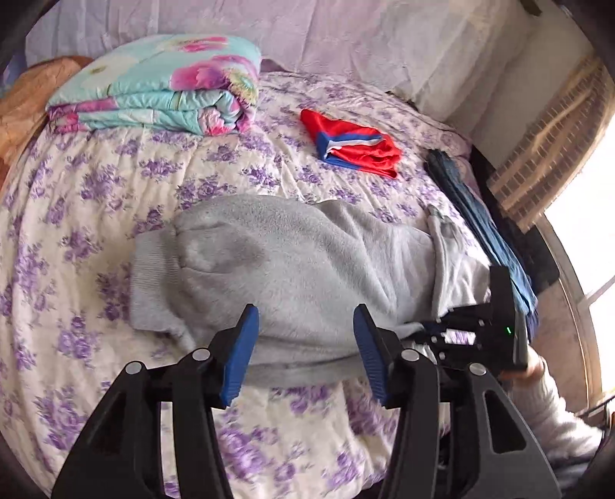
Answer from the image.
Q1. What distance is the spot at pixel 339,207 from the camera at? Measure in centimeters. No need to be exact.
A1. 32 centimeters.

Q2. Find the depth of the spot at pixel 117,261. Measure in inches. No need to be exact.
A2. 7 inches.

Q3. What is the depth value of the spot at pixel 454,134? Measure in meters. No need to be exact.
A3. 0.82 meters.

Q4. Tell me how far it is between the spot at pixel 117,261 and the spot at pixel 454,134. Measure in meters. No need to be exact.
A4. 1.21 meters.

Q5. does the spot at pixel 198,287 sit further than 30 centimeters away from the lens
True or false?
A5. False.

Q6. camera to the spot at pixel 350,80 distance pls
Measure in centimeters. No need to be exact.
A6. 64 centimeters.

